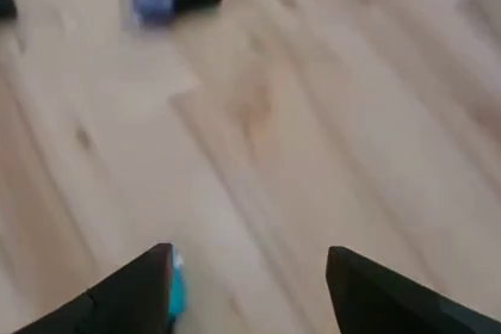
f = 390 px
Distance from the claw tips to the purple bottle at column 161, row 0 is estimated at 18.7 centimeters.
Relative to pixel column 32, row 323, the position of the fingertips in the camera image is higher.
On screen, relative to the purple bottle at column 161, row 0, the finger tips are lower.
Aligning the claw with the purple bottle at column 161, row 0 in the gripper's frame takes 4.3 centimeters left and 8.4 centimeters up.
